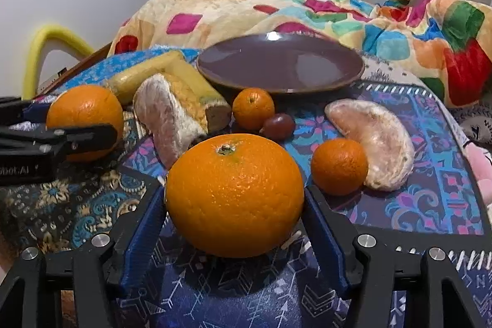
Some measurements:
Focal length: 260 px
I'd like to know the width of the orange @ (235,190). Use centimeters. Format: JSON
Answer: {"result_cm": 5.6}
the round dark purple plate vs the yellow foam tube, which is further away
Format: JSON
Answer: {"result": "yellow foam tube"}
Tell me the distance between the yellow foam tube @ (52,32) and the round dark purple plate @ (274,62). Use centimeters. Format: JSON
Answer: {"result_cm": 125.1}
